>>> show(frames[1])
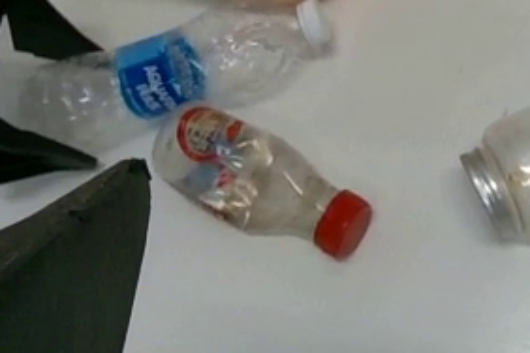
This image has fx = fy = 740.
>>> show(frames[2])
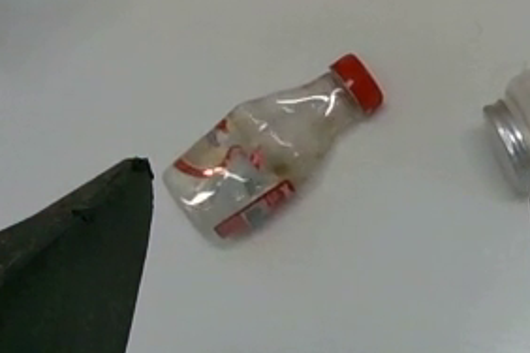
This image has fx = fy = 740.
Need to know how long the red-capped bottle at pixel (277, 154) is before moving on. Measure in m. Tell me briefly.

I'd put the red-capped bottle at pixel (277, 154) at 0.145 metres.

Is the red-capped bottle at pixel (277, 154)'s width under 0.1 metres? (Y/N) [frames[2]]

Y

